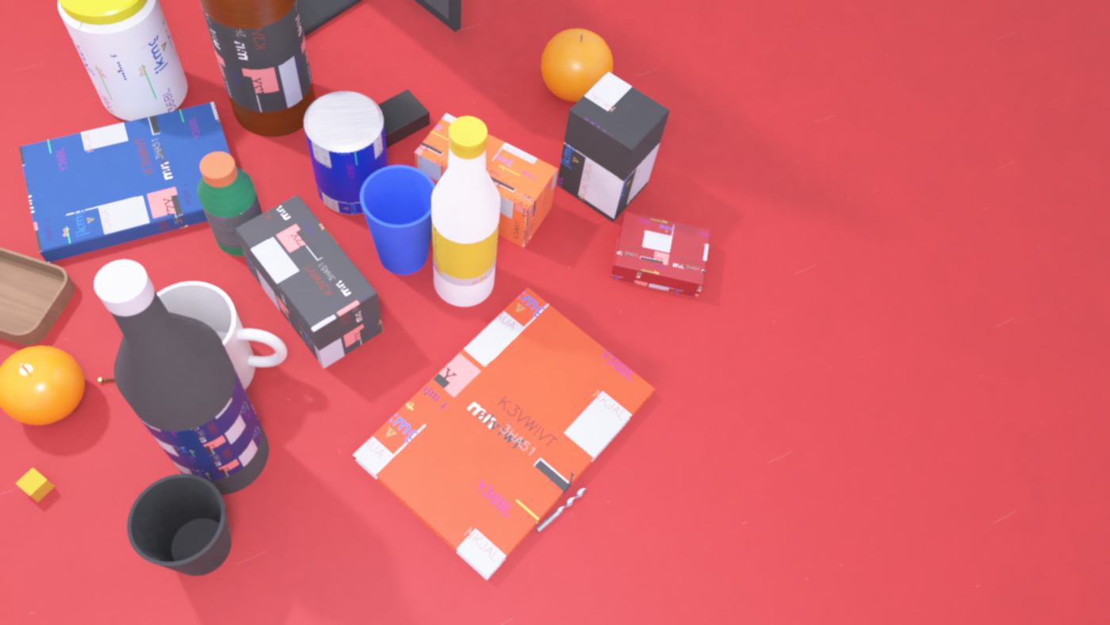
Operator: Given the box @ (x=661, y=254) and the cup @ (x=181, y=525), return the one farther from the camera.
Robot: box
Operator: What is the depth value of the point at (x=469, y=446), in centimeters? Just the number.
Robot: 84.0
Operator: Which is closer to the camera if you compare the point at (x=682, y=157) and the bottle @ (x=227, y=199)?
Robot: bottle @ (x=227, y=199)
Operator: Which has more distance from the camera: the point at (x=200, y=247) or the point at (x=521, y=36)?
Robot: point at (x=521, y=36)
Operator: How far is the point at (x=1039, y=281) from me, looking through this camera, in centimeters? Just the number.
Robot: 100.6
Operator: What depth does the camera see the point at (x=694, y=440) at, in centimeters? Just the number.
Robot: 87.8
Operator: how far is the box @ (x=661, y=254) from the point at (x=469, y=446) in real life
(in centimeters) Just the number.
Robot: 27.7
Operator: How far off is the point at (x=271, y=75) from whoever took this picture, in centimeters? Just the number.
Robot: 92.1
